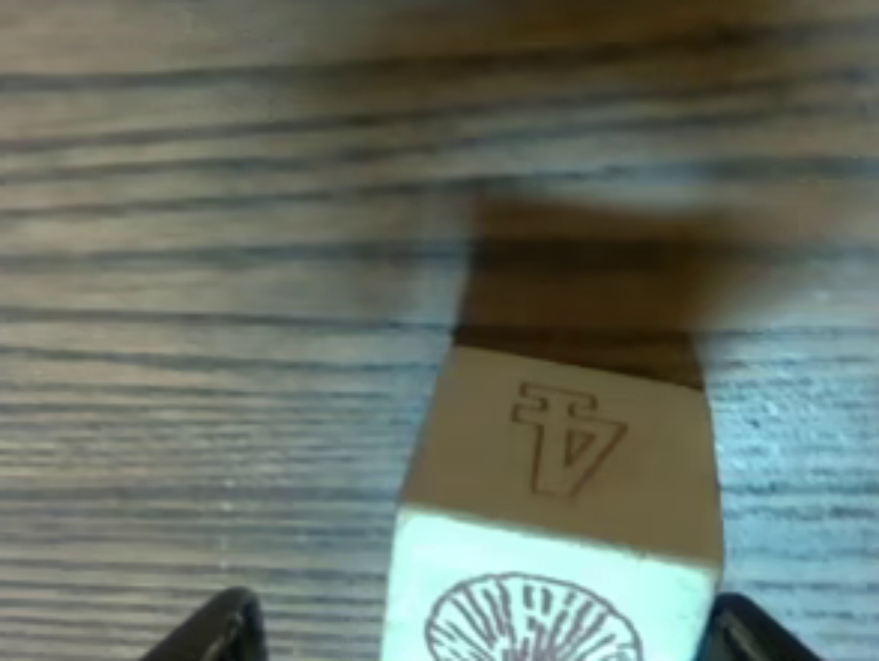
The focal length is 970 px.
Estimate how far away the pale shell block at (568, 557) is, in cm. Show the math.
Real span ≈ 3.0 cm
Endpoints: (400, 524), (714, 587)
Apparent span = √((714 - 400)² + (587 - 524)²) = 320 px
Depth = focal length · real span / apparent span = 970 · 3.0 / 320 = 9.1 cm
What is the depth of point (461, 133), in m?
0.10
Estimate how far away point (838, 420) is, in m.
0.11
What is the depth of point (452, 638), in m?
0.10
